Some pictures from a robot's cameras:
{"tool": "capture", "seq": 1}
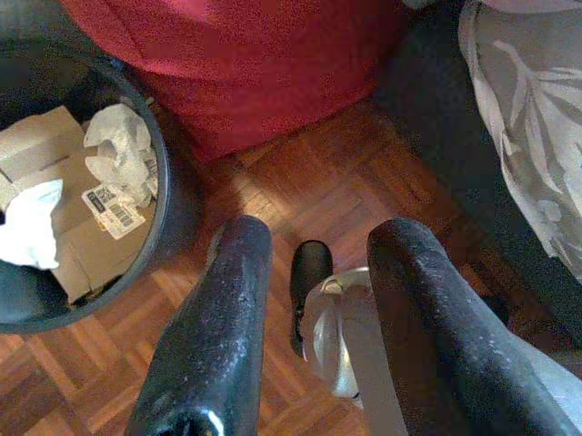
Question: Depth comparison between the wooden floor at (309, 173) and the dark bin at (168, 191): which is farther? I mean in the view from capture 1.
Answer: The wooden floor.

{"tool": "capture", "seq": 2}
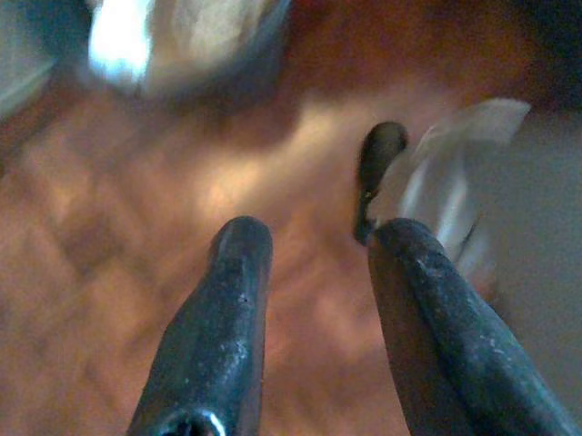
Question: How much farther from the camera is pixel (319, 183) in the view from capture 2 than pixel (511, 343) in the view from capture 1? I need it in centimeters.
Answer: 56 cm.

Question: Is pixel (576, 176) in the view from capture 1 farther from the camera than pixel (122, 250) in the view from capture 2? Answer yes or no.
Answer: No.

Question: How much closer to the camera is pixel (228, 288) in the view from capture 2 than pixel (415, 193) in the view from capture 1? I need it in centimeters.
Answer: 58 cm.

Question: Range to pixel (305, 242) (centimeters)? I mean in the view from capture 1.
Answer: About 65 cm.

